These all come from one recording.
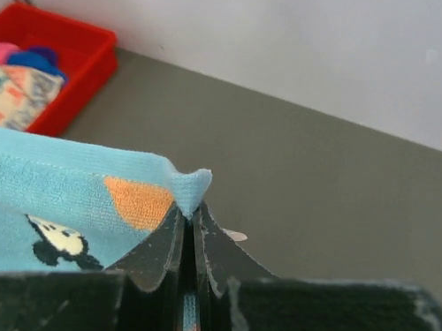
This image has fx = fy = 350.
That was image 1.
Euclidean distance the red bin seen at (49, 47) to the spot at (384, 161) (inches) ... 27.4
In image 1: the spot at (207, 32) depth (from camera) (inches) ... 23.1
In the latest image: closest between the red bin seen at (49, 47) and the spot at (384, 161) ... spot at (384, 161)
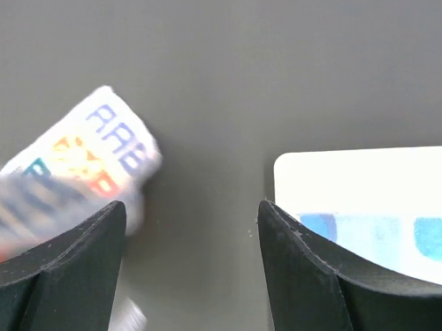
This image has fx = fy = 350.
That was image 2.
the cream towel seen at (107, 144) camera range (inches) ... 17.7
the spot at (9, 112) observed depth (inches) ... 19.3
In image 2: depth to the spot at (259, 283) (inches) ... 14.8
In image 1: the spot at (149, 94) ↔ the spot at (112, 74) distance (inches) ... 3.9
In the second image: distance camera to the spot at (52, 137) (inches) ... 18.4
